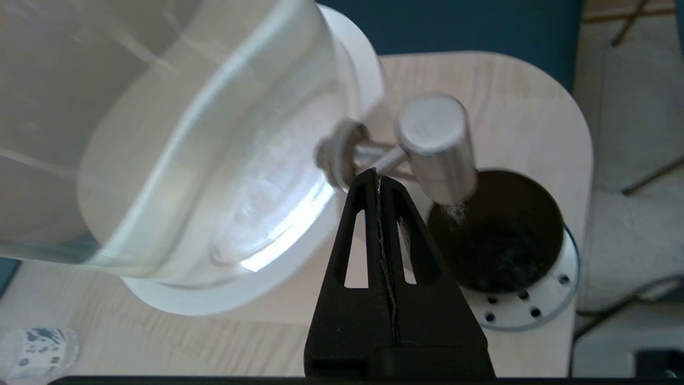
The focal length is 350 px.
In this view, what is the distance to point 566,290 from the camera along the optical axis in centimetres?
26.8

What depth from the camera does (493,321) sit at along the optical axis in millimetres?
276
